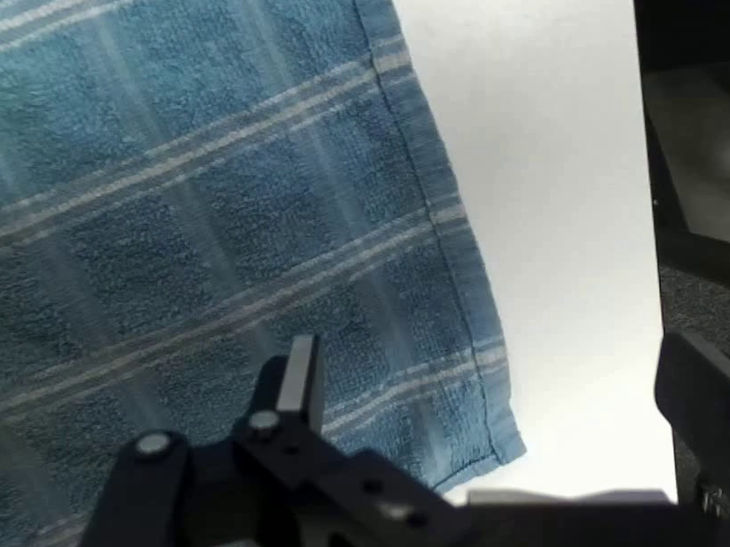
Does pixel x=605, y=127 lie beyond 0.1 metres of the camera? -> yes
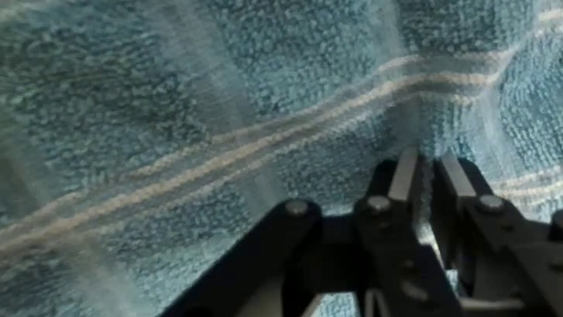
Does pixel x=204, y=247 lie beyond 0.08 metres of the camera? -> yes
